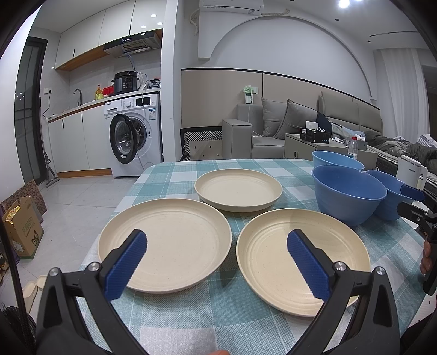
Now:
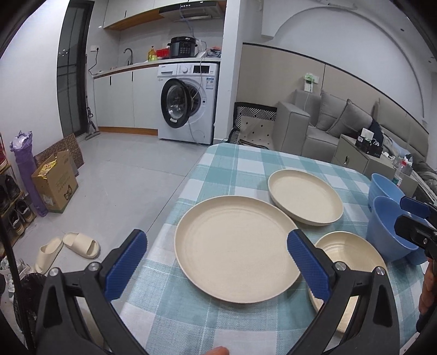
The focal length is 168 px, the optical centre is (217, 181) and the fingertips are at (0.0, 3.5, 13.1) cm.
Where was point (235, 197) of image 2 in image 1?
[159, 201]
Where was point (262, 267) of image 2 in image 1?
[189, 258]
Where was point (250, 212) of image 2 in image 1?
[177, 212]
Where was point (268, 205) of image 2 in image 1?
[192, 201]
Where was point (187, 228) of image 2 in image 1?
[114, 233]
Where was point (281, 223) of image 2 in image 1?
[207, 215]
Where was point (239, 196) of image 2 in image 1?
[163, 199]
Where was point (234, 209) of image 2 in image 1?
[160, 212]
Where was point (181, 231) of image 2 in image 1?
[107, 236]
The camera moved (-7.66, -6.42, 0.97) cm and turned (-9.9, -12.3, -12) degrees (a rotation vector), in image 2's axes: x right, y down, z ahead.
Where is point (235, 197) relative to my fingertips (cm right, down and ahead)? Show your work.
Match in image 1: (159, 201)
Lens distortion: too large to triangulate
Estimated depth ≈ 31.3 cm
Right of the camera = (x − centre x) × depth / focal length = (235 − 217) × 31.3 / 168 = 3.4 cm
Down from the camera = (y − centre y) × depth / focal length = (197 − 181) × 31.3 / 168 = 3.0 cm
From the fingertips = (right, down, depth) − fingertips = (3.4, 3.0, 31.3) − (0.0, 3.5, 13.1) = (3.4, -0.5, 18.2) cm
Between the fingers? no
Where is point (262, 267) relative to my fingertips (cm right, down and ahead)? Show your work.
Match in image 1: (189, 258)
Lens distortion: too large to triangulate
Estimated depth ≈ 22.0 cm
Right of the camera ≈ 6.8 cm
Down from the camera ≈ 12.8 cm
From the fingertips = (right, down, depth) − fingertips = (6.8, 12.8, 22.0) − (0.0, 3.5, 13.1) = (6.8, 9.3, 8.9) cm
Between the fingers? no
